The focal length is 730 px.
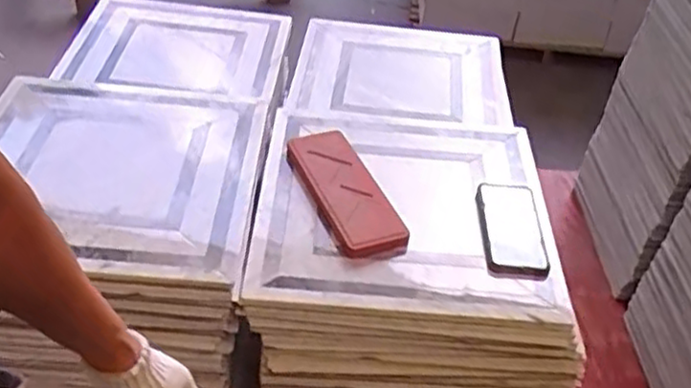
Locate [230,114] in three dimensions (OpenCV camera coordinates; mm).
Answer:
(-182, -126, 1159)

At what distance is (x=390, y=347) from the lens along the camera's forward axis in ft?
2.96

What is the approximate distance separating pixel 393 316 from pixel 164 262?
284 millimetres

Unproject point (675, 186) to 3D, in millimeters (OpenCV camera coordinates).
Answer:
(694, -15, 1544)

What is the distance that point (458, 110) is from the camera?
1415 millimetres

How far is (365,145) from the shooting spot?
3.739ft

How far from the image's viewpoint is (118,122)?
1.12 m

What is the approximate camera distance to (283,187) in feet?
3.43

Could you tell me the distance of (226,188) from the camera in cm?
102.6

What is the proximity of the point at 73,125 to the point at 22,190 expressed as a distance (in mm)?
660

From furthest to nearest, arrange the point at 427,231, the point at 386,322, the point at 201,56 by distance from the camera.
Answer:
the point at 201,56 → the point at 427,231 → the point at 386,322

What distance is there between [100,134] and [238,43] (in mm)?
520

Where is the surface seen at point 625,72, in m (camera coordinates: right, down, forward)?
(0.738, -0.322, 1.932)

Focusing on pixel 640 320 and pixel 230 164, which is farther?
pixel 640 320

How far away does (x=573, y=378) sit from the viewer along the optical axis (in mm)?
932

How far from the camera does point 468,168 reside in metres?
1.09

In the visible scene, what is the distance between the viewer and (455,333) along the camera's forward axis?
2.886ft

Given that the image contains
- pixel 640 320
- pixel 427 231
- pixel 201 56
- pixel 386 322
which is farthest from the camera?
pixel 640 320

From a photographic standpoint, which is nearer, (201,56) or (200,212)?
(200,212)

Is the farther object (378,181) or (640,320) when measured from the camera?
(640,320)

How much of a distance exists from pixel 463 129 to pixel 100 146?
0.58 meters

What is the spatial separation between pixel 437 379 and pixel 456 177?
11.68 inches

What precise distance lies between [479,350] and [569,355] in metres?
0.11
